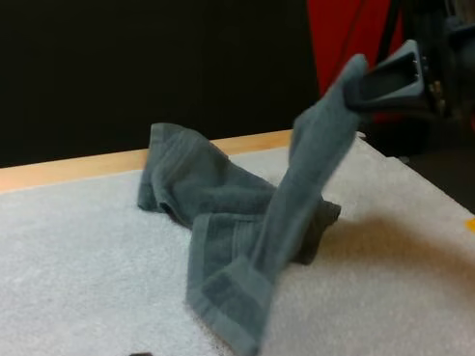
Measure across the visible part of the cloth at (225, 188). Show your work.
Physical size ≈ 25.1 cm
Edges: (145, 171), (337, 213)
Size in the image = √((337 − 145)² + (213 − 171)²) = 197 px
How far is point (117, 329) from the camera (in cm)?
54.7
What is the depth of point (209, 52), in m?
1.04
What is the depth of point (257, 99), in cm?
115.1
